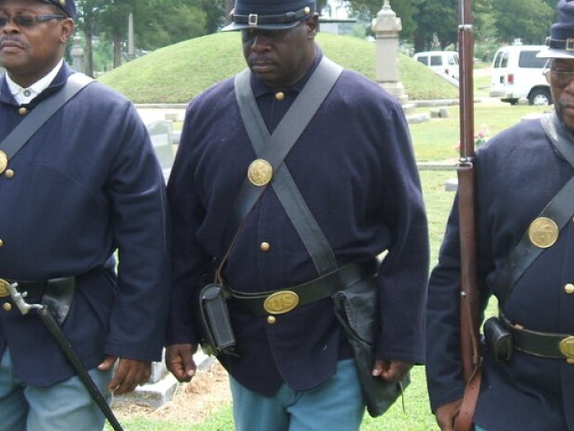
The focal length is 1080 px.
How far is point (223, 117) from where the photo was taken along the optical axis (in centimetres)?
380

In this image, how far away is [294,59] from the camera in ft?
12.0

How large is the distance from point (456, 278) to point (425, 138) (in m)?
18.1

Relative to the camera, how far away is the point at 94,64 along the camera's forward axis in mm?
73108

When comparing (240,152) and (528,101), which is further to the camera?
(528,101)

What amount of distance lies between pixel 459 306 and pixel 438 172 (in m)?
12.5

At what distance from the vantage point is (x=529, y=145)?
10.6ft

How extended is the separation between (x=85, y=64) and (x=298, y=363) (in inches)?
1886

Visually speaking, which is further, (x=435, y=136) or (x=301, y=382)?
(x=435, y=136)

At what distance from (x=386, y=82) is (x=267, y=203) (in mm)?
24060

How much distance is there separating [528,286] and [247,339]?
1.04 m

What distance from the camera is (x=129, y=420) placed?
5.69m

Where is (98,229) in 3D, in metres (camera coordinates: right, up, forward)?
(-0.65, -0.05, 3.75)

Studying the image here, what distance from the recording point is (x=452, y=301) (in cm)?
339

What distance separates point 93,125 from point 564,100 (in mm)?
1600

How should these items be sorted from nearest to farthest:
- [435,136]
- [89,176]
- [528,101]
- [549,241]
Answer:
[549,241]
[89,176]
[435,136]
[528,101]

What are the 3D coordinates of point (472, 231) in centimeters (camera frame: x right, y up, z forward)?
(57, -5, 330)

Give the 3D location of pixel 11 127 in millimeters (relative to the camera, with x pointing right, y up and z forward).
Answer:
(-961, 307, 3795)

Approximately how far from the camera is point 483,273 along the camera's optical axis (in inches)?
134

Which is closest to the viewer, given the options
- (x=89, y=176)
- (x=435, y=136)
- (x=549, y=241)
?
(x=549, y=241)

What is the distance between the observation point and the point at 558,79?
3.19 meters

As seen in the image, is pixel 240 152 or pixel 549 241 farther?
pixel 240 152

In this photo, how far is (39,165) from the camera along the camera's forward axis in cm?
369
